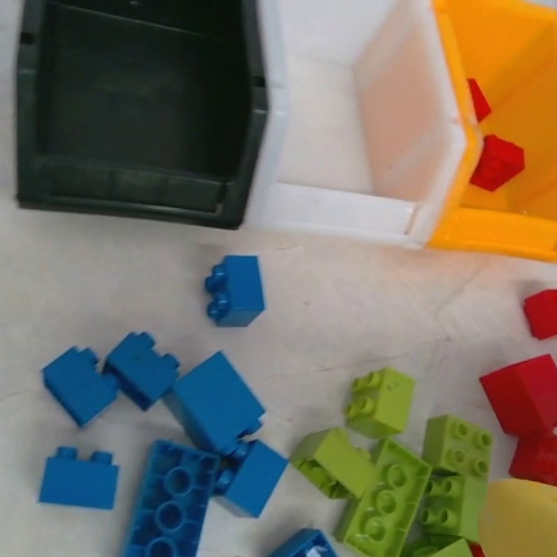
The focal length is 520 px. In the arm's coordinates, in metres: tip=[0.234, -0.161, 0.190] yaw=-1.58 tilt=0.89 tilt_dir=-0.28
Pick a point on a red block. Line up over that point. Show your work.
Red block: pixel (504, 157)
Going straight down, the gripper lands at: (107, 520)
Gap right in the picture ~ 0.262 m
Gap up in the picture ~ 0.244 m
Picture right, in the arm's axes = (cos(yaw), sin(yaw)) = (cos(-1.58), sin(-1.58)) = (-0.009, -1.000)
Picture up, in the arm's axes = (-sin(yaw), cos(yaw)) = (1.000, -0.009)
Move = gap right * picture right + gap up * picture up = 0.262 * (-0.009, -1.000) + 0.244 * (1.000, -0.009) = (0.242, -0.264) m
Goal = tip + move = (0.234, -0.161) + (0.242, -0.264) = (0.476, -0.425) m
Length of the move = sqrt(0.242**2 + (-0.264)**2) = 0.358 m
Lined up already (within 0.02 m)? 0.358 >= 0.02, so no
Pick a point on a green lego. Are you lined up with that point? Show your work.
Green lego: pixel (375, 522)
Going straight down, the gripper lands at: (107, 520)
Gap right in the picture ~ 0.139 m
Gap up in the picture ~ -0.002 m
Picture right, in the arm's axes = (cos(yaw), sin(yaw)) = (cos(-1.58), sin(-1.58)) = (-0.009, -1.000)
Picture up, in the arm's axes = (-sin(yaw), cos(yaw)) = (1.000, -0.009)
Move = gap right * picture right + gap up * picture up = 0.139 * (-0.009, -1.000) + (-0.002) * (1.000, -0.009) = (-0.003, -0.139) m
Goal = tip + move = (0.234, -0.161) + (-0.003, -0.139) = (0.231, -0.300) m
Length of the move = sqrt((-0.003)**2 + (-0.139)**2) = 0.139 m
Lined up (within 0.02 m)? 0.139 >= 0.02, so no
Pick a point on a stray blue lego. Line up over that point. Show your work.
Stray blue lego: pixel (178, 483)
Going straight down, the gripper lands at: (107, 520)
Gap right in the picture ~ 0.030 m
Gap up in the picture ~ 0.016 m
Picture right, in the arm's axes = (cos(yaw), sin(yaw)) = (cos(-1.58), sin(-1.58)) = (-0.009, -1.000)
Picture up, in the arm's axes = (-sin(yaw), cos(yaw)) = (1.000, -0.009)
Move = gap right * picture right + gap up * picture up = 0.030 * (-0.009, -1.000) + 0.016 * (1.000, -0.009) = (0.016, -0.030) m
Goal = tip + move = (0.234, -0.161) + (0.016, -0.030) = (0.250, -0.191) m
Length of the move = sqrt(0.016**2 + (-0.030)**2) = 0.034 m
Lined up already (within 0.02 m)? 0.034 >= 0.02, so no
